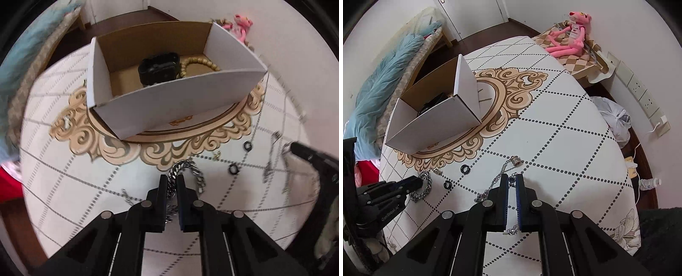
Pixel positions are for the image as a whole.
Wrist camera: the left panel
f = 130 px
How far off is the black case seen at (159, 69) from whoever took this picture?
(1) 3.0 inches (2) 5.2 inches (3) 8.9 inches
(2)
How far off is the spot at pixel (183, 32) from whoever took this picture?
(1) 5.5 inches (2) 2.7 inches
(1)
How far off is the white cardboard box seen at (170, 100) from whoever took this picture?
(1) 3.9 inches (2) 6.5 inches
(1)
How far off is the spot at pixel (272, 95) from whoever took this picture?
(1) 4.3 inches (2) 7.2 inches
(2)
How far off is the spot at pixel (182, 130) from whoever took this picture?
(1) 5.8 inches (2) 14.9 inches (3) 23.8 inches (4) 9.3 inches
(1)
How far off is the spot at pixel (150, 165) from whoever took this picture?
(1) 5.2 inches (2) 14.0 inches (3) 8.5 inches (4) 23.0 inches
(1)
